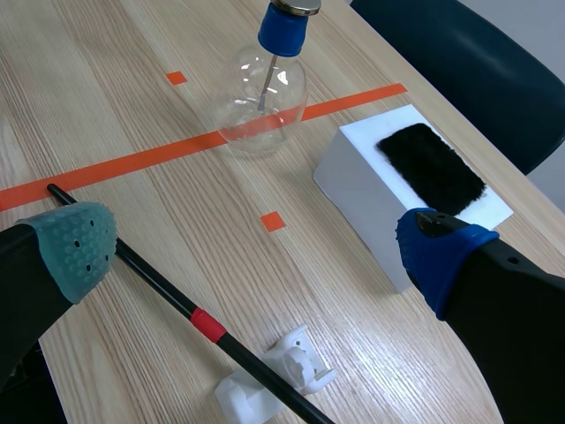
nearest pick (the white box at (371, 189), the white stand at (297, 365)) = The white stand
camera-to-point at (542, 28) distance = 714 millimetres
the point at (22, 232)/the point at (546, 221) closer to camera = The point at (22, 232)
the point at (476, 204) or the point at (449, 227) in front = The point at (449, 227)
